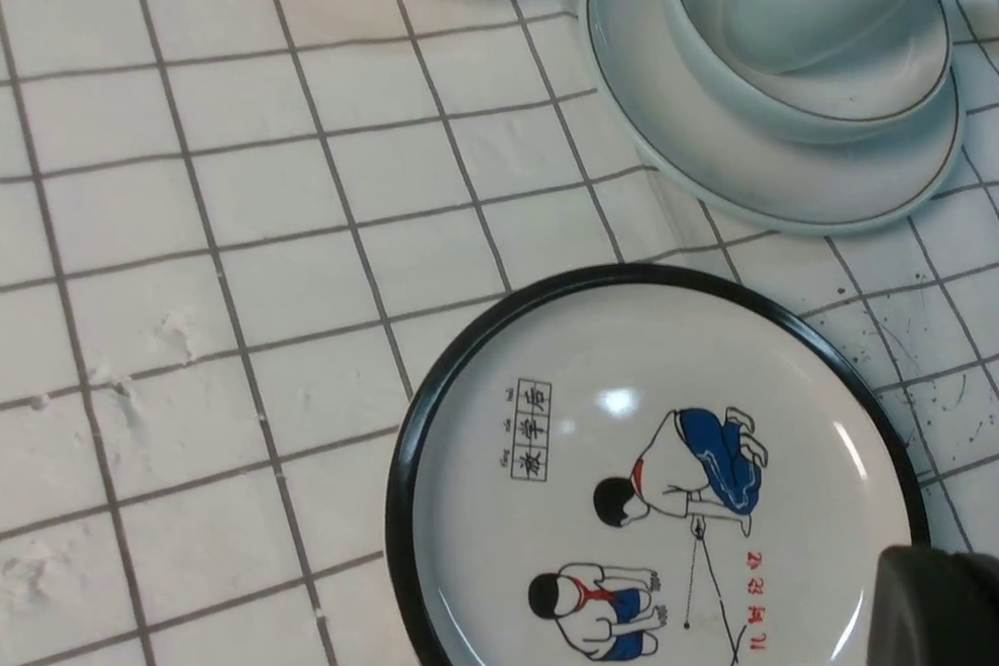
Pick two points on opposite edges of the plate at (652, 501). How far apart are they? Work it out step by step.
Actual size ≈ 18.7 cm
Edges: (387, 496), (918, 496)
Size in pixels = 918 - 387 = 531 px
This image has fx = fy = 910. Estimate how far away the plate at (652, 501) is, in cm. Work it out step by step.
Depth = focal length * actual size / size in pixels = 910 * 18.7 / 531 = 32.0 cm
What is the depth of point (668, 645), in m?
0.30
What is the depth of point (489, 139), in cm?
36.1
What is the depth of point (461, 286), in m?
0.34
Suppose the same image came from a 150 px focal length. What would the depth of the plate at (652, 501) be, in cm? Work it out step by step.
Depth = focal length * actual size / size in pixels = 150 * 18.7 / 531 = 5.3 cm
